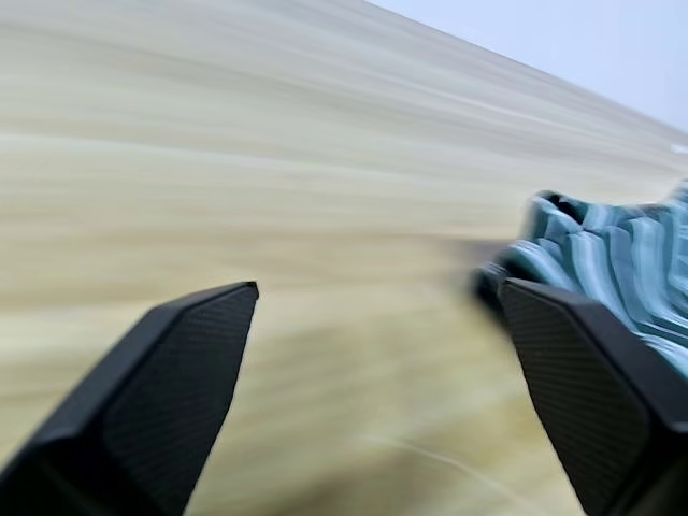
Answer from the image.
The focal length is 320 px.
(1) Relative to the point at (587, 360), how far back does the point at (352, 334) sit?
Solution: 0.086m
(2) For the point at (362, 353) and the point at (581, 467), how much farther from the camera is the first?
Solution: 0.078m
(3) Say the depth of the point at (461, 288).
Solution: 0.200m
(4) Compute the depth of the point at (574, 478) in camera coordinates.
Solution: 0.068m
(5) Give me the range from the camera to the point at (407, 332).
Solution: 0.161m
